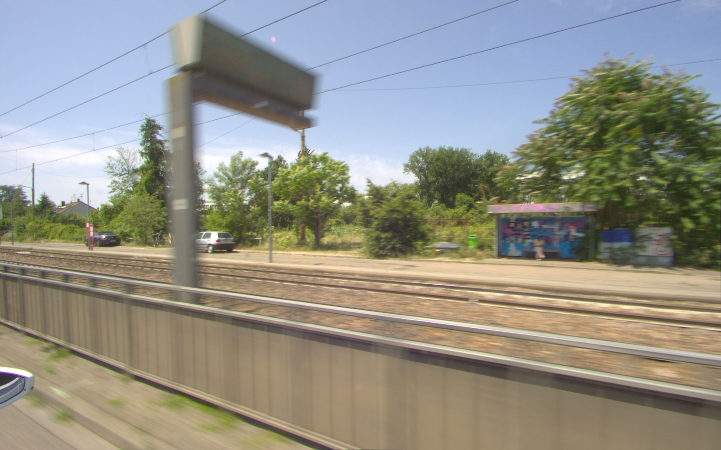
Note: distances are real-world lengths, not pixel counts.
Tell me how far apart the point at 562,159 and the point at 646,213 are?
3847 mm

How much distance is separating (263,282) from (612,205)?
47.5ft

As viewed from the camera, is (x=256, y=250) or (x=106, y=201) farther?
(x=106, y=201)

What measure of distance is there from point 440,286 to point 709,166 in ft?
37.9

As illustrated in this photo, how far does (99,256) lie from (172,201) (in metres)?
21.8

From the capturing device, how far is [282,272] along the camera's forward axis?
42.9ft

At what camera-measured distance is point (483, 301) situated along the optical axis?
781 cm

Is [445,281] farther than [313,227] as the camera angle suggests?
No

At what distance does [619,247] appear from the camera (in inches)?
599

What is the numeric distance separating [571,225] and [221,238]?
796 inches

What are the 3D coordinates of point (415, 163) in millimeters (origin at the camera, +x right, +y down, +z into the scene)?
(9847, -11877, 66545)

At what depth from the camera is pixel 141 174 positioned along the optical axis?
2254 inches

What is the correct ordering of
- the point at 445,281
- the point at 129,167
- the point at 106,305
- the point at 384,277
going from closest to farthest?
the point at 106,305 → the point at 445,281 → the point at 384,277 → the point at 129,167

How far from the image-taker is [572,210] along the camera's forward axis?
49.5ft

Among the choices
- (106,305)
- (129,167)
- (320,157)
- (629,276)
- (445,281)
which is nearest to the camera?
(106,305)

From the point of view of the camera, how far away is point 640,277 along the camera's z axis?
40.6ft

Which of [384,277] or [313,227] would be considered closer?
[384,277]

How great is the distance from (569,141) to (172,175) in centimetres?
1637

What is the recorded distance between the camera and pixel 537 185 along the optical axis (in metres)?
18.1

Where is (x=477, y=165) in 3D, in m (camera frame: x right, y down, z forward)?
(20.25, -10.99, 64.01)

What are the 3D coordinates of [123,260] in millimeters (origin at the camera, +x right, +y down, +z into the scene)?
(-11845, 1379, 18371)

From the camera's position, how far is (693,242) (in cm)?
1409

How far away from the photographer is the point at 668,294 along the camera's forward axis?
26.7ft
